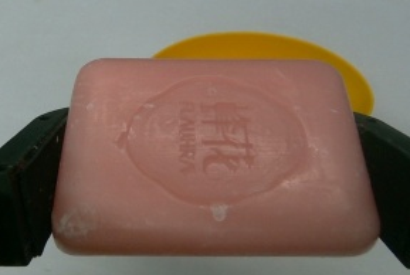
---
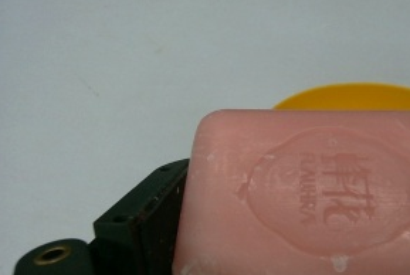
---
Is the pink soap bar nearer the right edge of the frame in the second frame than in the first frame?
yes
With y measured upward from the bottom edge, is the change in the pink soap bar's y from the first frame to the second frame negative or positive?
negative
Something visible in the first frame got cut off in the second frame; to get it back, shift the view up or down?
down
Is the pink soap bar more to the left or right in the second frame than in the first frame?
right
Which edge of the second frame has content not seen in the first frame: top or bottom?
top
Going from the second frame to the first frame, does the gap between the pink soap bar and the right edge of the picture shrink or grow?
grow
